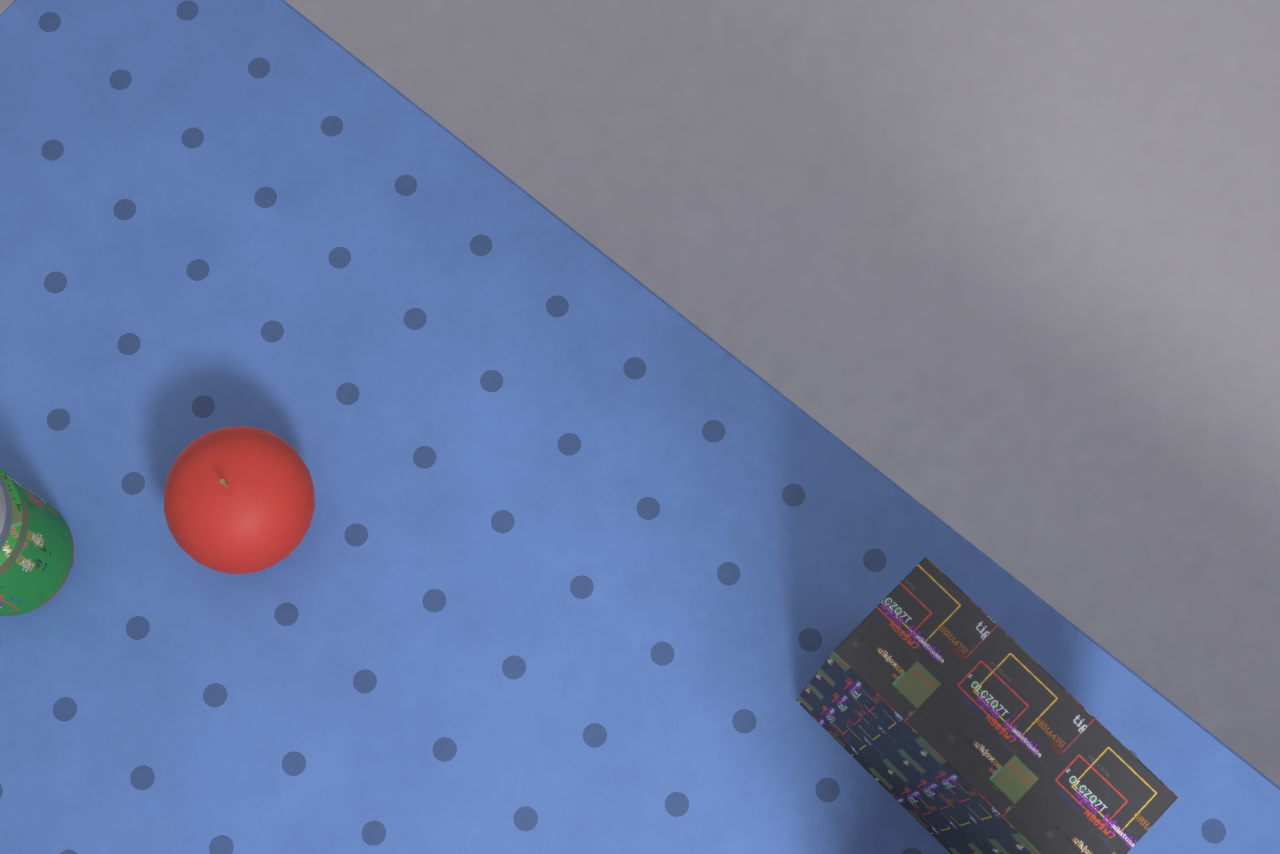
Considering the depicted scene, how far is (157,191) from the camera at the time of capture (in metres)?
1.164

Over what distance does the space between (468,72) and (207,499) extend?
3.229 ft

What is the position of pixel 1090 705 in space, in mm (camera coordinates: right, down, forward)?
(252, 156, 1092)

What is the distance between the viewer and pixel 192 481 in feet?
3.437

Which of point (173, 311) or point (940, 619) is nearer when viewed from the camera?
point (940, 619)

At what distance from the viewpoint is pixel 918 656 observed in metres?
0.891

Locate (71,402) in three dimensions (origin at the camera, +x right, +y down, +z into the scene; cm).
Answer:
(-32.9, -1.4, 113.2)

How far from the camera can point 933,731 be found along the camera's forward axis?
2.896 ft

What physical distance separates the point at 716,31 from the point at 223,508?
1.057 meters

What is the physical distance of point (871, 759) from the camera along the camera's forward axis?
3.410ft

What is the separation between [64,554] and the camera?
108.7 centimetres

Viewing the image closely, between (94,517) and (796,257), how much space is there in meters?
0.935

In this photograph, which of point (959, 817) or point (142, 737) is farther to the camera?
point (142, 737)

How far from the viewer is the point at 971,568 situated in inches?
43.74

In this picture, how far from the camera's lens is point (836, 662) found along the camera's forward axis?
0.904 metres

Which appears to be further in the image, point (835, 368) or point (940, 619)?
point (835, 368)

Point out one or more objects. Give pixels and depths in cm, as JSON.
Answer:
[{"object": "box", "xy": [978, 731], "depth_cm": 88.3}]

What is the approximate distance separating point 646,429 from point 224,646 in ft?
0.881
